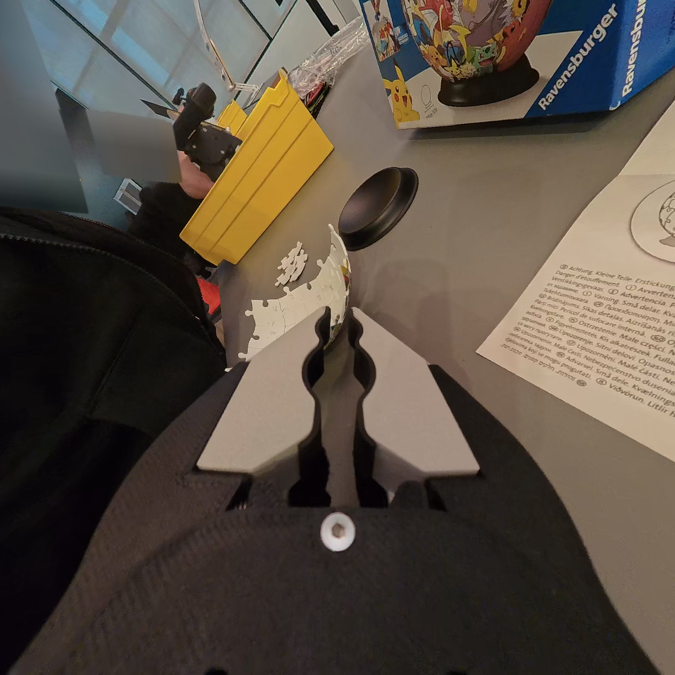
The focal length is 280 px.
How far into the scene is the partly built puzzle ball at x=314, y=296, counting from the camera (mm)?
247 mm
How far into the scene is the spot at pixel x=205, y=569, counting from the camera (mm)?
45 mm
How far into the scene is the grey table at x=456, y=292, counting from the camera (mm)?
168 mm
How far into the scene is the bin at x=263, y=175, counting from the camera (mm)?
431 mm
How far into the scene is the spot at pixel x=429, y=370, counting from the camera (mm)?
93 mm
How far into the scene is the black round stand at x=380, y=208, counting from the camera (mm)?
245 mm
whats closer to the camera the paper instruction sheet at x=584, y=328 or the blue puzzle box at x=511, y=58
the paper instruction sheet
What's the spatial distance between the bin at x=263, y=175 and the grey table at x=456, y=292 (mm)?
389 mm
